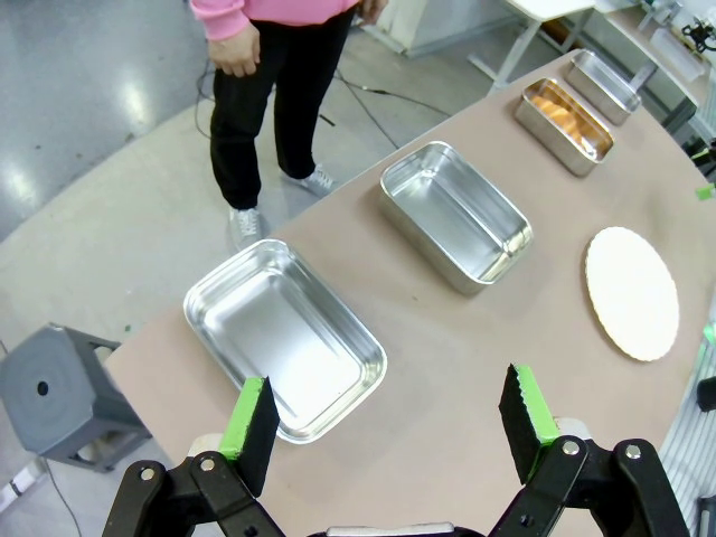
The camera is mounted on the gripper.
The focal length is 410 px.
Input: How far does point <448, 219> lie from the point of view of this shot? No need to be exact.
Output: It's 21 inches away.
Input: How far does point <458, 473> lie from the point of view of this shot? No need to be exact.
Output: It's 16 inches away.
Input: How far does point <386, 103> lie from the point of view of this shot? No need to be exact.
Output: It's 73 inches away.
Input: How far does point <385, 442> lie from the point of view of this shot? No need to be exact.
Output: It's 16 inches away.
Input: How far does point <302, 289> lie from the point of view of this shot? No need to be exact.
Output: It's 17 inches away.
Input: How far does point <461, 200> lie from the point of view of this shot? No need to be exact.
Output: It's 21 inches away.
